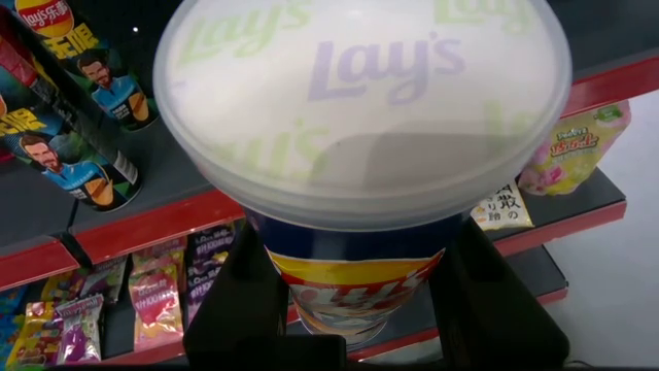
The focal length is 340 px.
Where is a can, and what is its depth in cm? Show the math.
Pixel: (48, 135)
Edges: (9, 149), (66, 102)
Size in pixels = sqrt((66 - 9)**2 + (149 - 102)**2) = 74 px
True size ~ 6.5 cm
Depth = focal length * true size / size in pixels = 340 * 6.5 / 74 = 29.9 cm
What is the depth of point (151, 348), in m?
0.709
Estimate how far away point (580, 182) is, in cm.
71.4
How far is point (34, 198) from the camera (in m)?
0.416
